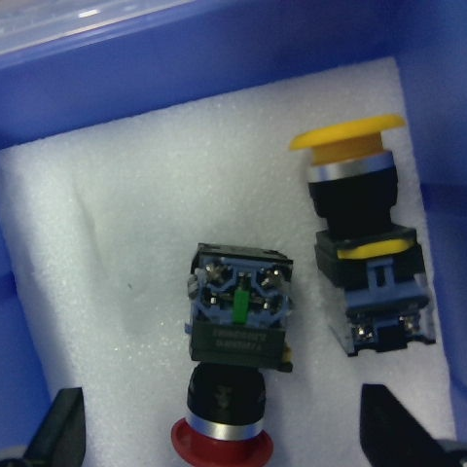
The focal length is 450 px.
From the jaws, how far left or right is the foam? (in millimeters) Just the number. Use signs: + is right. -45
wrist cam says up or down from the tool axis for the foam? up
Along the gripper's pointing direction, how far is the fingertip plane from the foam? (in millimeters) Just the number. 36
